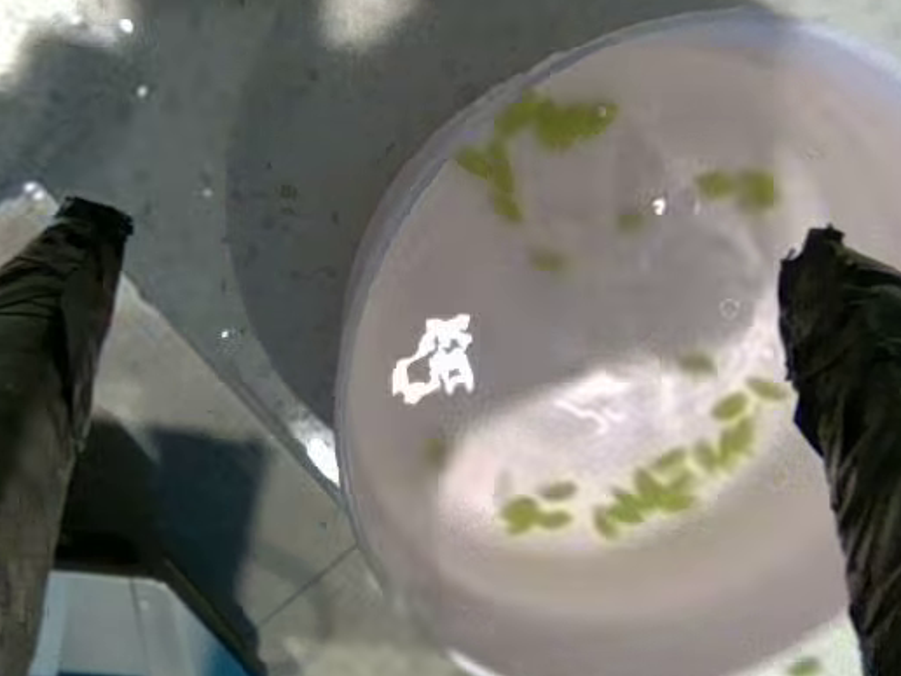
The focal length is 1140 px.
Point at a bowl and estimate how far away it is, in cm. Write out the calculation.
Pixel: (606, 411)
Endpoints: (459, 659), (838, 36)
Apparent size = sqrt((838 - 459)^2 + (659 - 36)^2) = 729 px
True size ≈ 13.2 cm
Distance = focal length * true size / apparent size = 1140 * 13.2 / 729 = 20.6 cm
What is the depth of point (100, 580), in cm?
89.1
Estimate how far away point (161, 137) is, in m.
0.206
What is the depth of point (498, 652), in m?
0.216
